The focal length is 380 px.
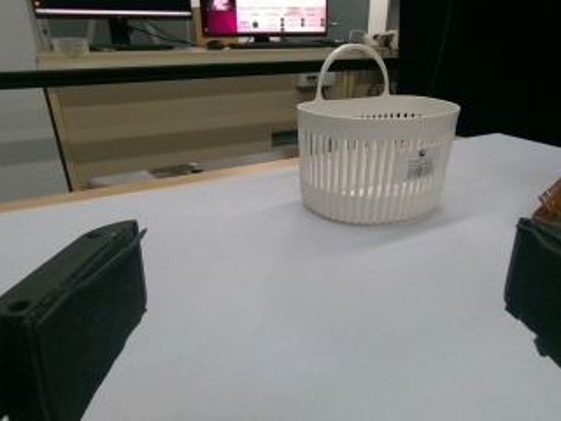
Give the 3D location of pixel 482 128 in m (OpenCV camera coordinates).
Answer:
(0.848, -0.342, 1.580)

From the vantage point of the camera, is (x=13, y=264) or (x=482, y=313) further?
(x=13, y=264)

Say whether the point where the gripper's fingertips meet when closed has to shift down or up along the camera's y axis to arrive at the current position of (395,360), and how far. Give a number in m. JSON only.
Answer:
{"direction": "down", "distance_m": 0.075}

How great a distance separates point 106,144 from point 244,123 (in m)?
0.536

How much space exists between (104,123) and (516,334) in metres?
1.411

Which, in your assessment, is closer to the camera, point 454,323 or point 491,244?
point 454,323

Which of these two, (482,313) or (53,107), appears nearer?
(482,313)

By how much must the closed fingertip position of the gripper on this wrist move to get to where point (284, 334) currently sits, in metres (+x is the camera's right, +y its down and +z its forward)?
(-0.008, 0.067, 0.115)

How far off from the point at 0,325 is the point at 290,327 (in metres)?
0.193

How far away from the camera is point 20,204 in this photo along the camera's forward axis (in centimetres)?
46.4

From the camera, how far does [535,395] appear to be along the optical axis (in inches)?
7.33

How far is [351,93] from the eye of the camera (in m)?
1.727

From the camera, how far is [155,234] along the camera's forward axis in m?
0.350

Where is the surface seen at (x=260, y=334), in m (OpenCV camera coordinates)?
(-0.012, 0.074, 0.229)

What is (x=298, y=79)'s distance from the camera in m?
1.589

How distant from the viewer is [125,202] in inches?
16.51

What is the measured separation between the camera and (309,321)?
238 mm

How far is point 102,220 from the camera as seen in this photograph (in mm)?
377

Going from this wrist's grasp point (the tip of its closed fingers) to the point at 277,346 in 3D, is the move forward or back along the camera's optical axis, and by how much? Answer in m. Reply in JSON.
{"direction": "forward", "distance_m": 0.106}

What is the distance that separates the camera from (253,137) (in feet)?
5.318

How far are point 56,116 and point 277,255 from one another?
1.258 m

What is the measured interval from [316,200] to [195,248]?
0.124 metres

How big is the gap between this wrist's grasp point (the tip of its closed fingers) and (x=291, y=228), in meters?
0.244

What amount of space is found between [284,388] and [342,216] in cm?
19.4

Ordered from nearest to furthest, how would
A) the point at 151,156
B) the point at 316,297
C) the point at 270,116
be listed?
the point at 316,297 → the point at 151,156 → the point at 270,116

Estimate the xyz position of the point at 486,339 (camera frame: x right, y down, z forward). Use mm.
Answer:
(121, 76, 221)

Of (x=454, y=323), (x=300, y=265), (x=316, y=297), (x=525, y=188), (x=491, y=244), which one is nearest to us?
(x=454, y=323)
